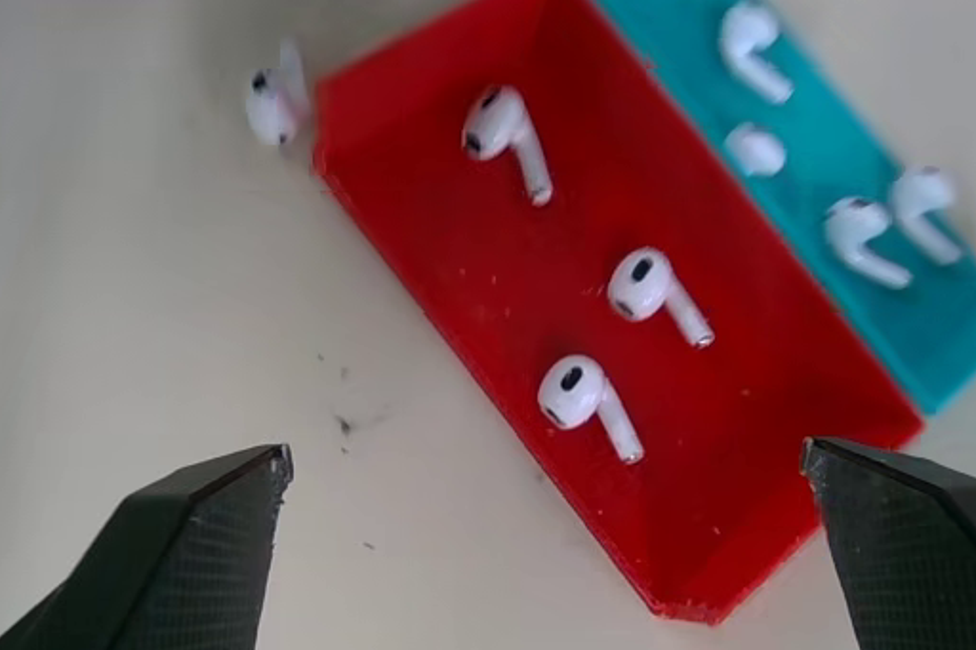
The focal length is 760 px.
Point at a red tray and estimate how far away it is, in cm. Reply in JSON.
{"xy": [488, 271], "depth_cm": 22.0}
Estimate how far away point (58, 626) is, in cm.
6.2
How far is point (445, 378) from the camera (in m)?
0.21
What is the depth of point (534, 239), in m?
0.23
